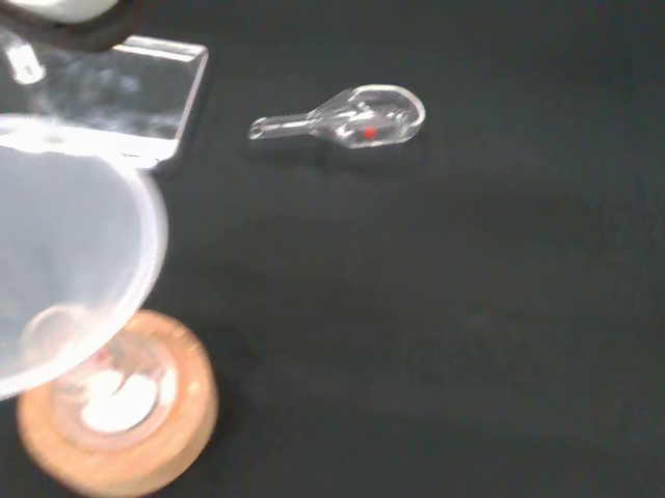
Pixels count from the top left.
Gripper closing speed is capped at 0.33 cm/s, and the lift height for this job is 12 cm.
Estimate the distance that separates pixel (319,414) and the stand at (136,437). The distance is about 8.5 cm.
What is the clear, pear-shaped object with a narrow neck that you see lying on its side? A glass flask
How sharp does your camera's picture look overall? Somewhat soft and blurry
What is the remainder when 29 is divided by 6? The remainder is 5.
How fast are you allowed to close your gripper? I may close my gripper at up to 0.33 cm/s.
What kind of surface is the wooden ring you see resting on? A black surface
